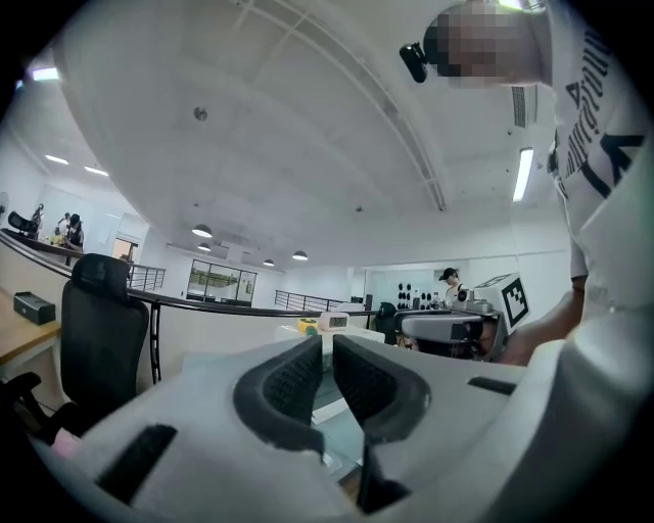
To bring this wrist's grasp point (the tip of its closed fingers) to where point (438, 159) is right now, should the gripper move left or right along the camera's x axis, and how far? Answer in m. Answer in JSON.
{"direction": "right", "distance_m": 1.870}

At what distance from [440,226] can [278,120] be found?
407.2 centimetres

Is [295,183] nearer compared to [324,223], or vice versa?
[295,183]

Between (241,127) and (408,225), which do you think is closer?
(241,127)

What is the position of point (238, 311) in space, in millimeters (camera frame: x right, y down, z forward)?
(-525, 315, 824)

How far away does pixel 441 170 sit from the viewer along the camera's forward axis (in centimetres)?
215.0

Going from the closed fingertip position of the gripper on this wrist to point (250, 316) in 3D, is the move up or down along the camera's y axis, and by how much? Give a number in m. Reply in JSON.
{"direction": "down", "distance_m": 0.294}

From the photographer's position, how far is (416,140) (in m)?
1.681

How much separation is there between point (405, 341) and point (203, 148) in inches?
194.42

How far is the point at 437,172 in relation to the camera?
2.208 m

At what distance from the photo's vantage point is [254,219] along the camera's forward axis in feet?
16.078

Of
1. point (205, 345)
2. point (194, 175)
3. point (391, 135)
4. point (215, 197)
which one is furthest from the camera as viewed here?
point (215, 197)

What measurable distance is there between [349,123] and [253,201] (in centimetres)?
330.9

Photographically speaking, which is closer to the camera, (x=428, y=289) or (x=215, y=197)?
(x=215, y=197)

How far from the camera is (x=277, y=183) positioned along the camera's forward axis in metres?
3.431

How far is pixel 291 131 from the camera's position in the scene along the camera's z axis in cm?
212.0

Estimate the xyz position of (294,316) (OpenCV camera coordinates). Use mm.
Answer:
(-225, 412, 1049)

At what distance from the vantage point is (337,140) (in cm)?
224.3

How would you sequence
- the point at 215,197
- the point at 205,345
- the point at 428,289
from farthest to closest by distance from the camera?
the point at 428,289 > the point at 215,197 > the point at 205,345

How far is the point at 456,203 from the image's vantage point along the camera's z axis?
9.815ft

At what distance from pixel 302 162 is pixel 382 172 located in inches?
63.98

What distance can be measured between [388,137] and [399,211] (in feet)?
7.617

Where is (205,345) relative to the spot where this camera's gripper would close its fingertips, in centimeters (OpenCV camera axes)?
(-66.5, 42.4, 53.6)

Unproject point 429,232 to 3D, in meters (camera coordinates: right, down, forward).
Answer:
(2.587, -0.658, 3.411)

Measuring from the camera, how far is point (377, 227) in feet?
14.521

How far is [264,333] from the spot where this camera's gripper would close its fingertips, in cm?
96.8

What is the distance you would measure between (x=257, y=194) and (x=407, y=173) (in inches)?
145.42
